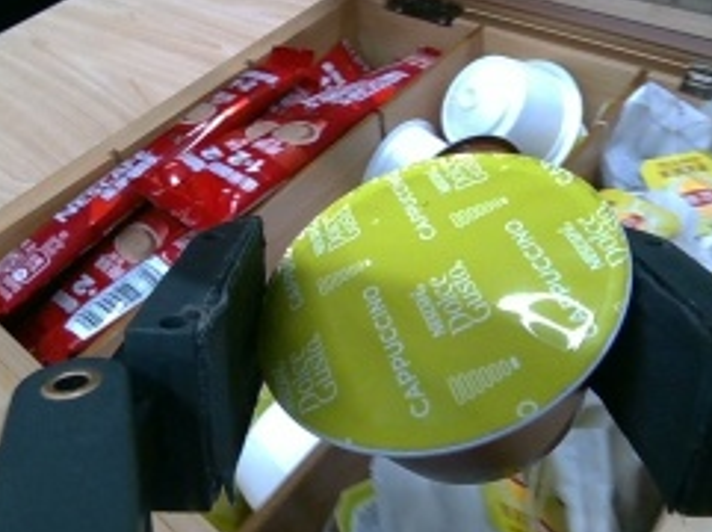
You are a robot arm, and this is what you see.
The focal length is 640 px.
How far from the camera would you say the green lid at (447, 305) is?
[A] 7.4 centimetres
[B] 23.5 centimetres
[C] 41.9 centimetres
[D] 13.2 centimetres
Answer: [A]
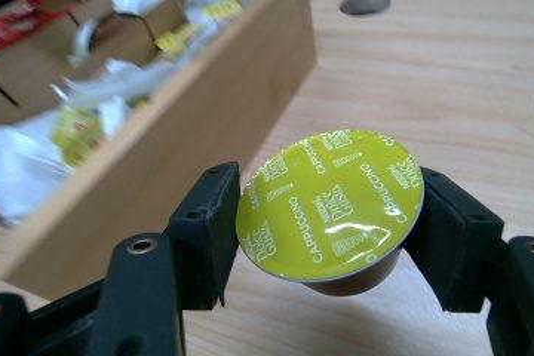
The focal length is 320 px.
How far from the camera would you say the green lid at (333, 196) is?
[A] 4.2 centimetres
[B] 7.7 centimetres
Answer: [B]
